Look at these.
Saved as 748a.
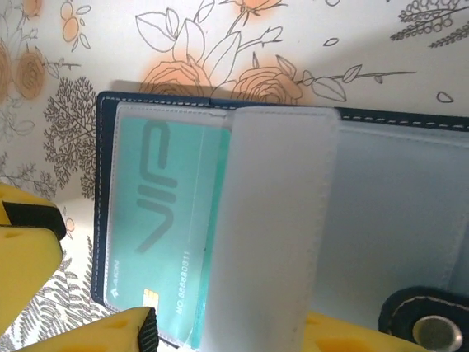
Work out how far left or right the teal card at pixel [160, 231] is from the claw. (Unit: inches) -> left 0.8 in
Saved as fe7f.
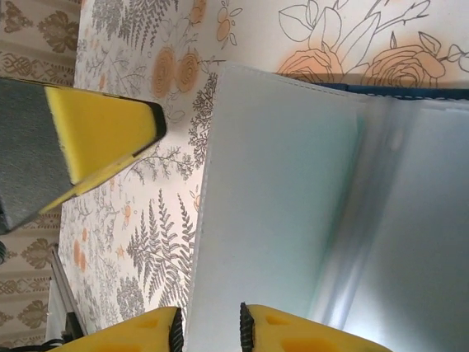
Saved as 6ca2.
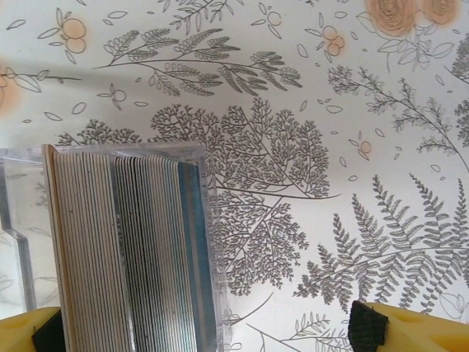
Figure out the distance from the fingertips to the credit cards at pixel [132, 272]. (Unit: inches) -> 1.1 in
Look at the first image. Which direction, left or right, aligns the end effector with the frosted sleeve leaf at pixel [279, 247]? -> right
